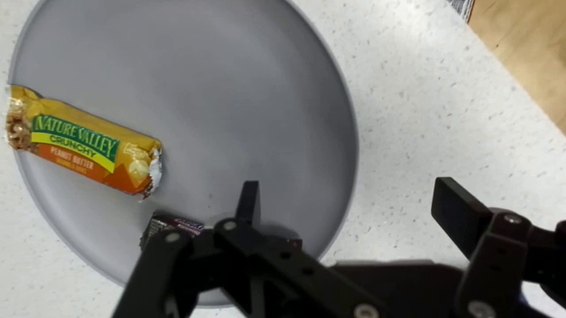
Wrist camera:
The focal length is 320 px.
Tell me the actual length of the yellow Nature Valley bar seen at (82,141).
about 5 inches
